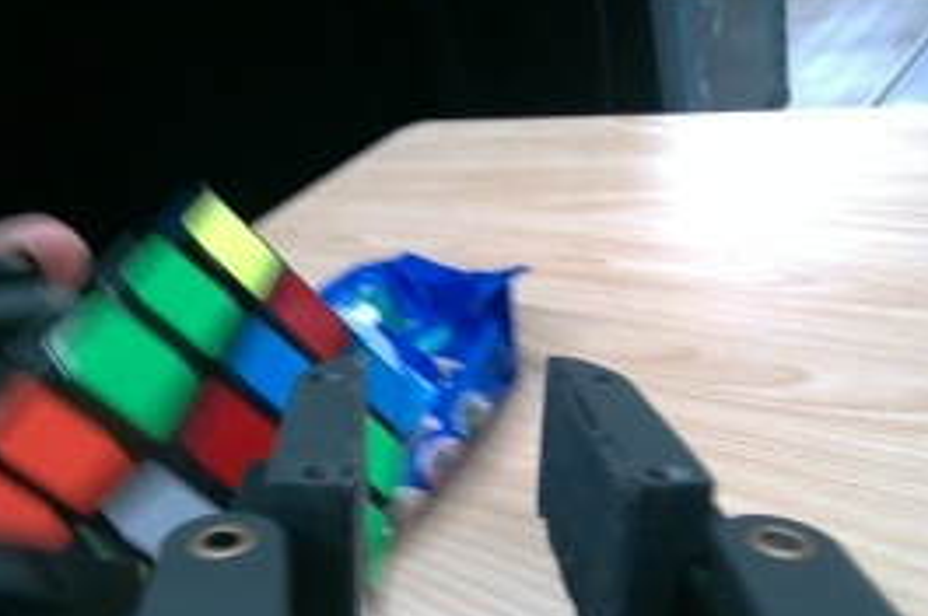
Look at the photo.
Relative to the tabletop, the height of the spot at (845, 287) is zero centimetres.
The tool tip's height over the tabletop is thirteen centimetres.
